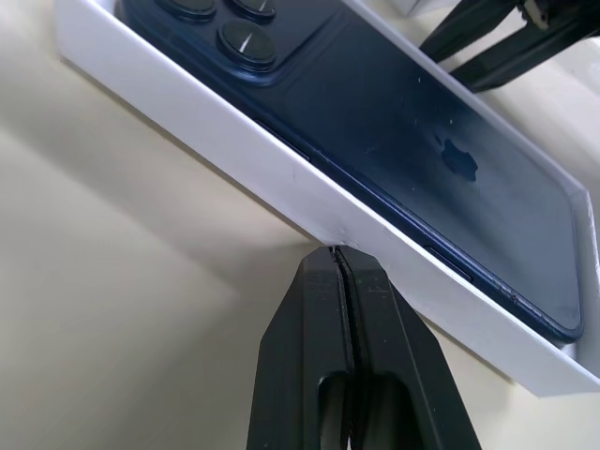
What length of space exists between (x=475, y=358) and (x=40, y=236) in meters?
0.119

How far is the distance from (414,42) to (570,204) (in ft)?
0.359

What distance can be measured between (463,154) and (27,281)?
12.8cm

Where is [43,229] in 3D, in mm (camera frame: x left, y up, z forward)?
(57, -1, 81)

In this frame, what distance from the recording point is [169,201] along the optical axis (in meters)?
0.095

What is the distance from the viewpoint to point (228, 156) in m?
0.093

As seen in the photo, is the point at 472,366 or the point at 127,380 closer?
the point at 127,380

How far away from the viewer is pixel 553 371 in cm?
9.7

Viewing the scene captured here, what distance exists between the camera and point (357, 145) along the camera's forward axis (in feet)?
0.325

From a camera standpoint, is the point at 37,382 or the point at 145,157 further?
the point at 145,157

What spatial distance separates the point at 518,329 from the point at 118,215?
4.10 inches

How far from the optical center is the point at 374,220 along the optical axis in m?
0.088

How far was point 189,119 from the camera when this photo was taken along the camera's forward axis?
0.090 metres

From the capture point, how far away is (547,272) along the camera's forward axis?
0.363 feet

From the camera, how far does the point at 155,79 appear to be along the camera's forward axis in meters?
0.087

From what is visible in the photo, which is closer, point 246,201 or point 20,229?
point 20,229

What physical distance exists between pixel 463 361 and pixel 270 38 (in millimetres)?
107

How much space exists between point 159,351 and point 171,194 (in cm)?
3.9

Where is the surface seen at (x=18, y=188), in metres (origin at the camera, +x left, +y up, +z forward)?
(0.064, 0.008, 0.082)

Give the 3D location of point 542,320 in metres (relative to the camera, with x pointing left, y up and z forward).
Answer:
(-0.065, -0.025, 0.098)

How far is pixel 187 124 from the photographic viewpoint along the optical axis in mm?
92
